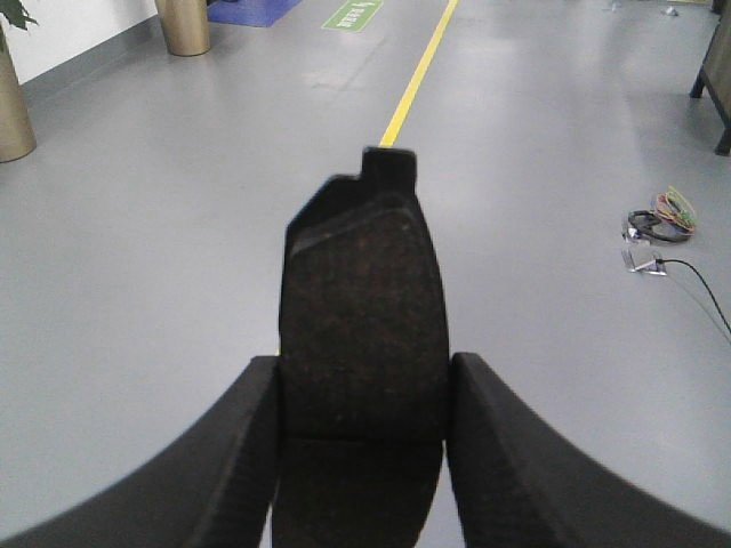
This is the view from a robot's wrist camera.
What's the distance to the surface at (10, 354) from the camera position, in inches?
Roughly 55.4 in
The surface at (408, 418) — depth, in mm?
Roughly 129 mm
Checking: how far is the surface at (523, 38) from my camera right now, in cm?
Roughly 357.1 cm
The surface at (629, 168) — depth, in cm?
Roughly 230.6 cm
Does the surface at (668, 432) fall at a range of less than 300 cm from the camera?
Yes
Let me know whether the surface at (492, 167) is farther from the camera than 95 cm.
Yes
